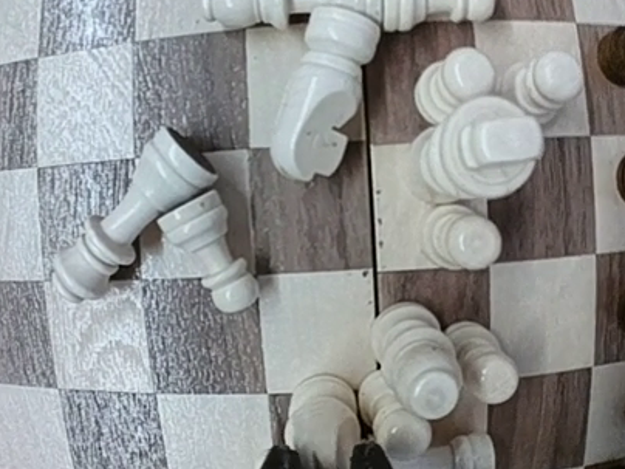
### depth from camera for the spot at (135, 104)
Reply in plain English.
127 millimetres from the camera.

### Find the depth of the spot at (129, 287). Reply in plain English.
Somewhere near 131 millimetres.

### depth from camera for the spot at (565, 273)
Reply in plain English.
Approximately 125 millimetres.

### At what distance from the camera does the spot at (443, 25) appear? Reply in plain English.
About 122 millimetres from the camera.

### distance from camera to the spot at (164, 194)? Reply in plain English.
Looks like 113 millimetres.

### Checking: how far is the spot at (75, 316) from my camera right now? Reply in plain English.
Depth: 132 millimetres.

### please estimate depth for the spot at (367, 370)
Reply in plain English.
Roughly 129 millimetres.

